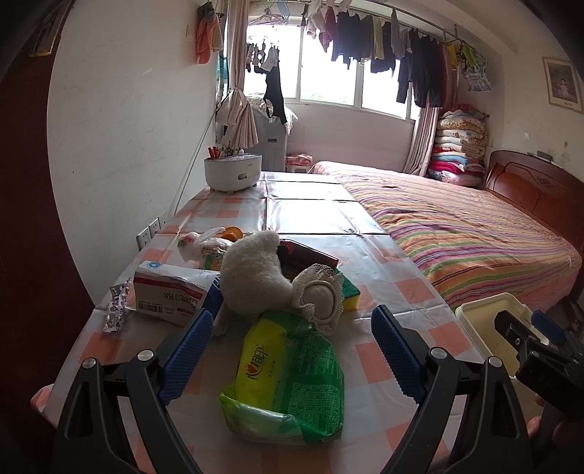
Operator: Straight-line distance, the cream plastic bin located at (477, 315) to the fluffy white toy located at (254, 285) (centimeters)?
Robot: 38.7 centimeters.
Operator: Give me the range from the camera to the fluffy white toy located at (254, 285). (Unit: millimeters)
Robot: 216 millimeters.
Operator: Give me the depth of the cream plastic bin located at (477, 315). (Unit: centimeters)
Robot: 28.7 centimeters.
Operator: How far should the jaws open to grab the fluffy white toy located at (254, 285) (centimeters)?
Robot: 6.7 centimeters.
